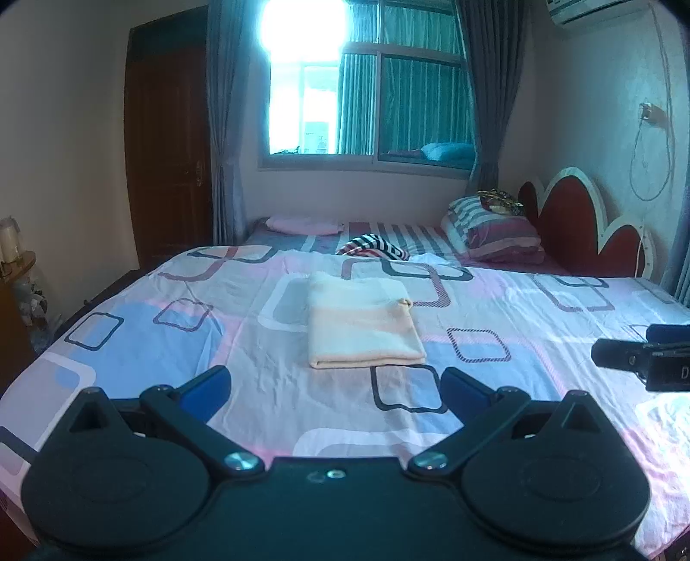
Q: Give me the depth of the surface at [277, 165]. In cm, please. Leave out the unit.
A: 223
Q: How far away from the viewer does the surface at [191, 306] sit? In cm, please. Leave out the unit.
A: 60
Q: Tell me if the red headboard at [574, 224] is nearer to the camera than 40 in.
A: No
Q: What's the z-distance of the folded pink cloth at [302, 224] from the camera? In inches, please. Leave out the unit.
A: 84
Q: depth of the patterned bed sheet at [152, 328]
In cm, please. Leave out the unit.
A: 52
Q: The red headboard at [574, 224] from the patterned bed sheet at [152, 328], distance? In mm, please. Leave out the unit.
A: 2042
